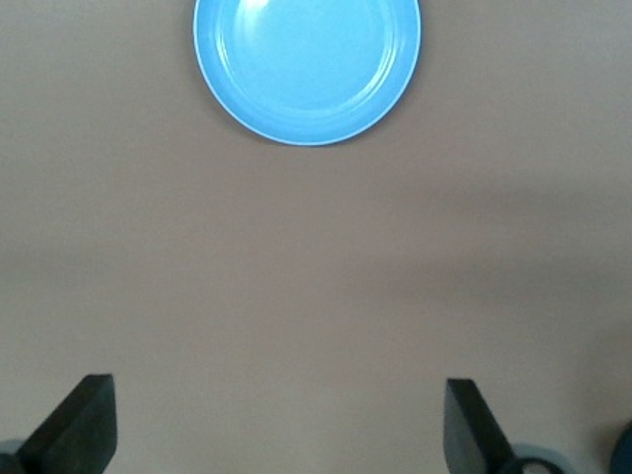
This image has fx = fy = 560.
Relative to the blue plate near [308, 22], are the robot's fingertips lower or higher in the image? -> In the image, the robot's fingertips appear lower than the blue plate near [308, 22].
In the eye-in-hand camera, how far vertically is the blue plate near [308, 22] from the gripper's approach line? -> Estimate: 167 millimetres up.
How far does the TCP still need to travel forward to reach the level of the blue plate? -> Roughly 358 millimetres.
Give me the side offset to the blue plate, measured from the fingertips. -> Estimate: 1 millimetre to the right.
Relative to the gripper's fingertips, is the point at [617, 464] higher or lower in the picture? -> The point at [617, 464] is lower in the picture.
